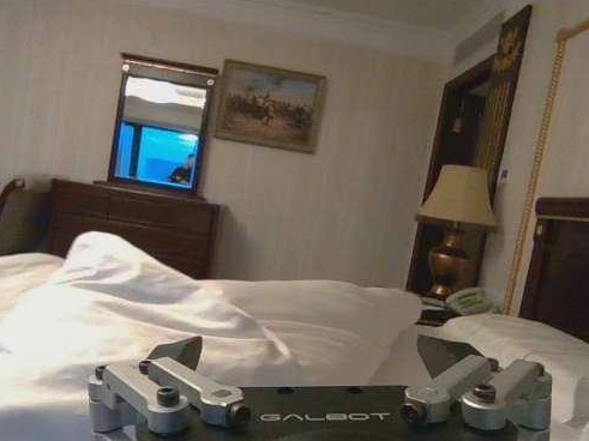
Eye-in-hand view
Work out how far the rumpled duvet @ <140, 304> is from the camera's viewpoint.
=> That's 598 millimeters.
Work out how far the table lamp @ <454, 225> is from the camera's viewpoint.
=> That's 2483 millimeters.
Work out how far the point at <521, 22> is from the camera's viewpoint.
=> That's 2681 millimeters.
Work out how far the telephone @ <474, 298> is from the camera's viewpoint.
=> That's 2253 millimeters.
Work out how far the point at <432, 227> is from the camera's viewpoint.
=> That's 3679 millimeters.
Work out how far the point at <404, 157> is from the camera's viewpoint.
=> That's 3847 millimeters.
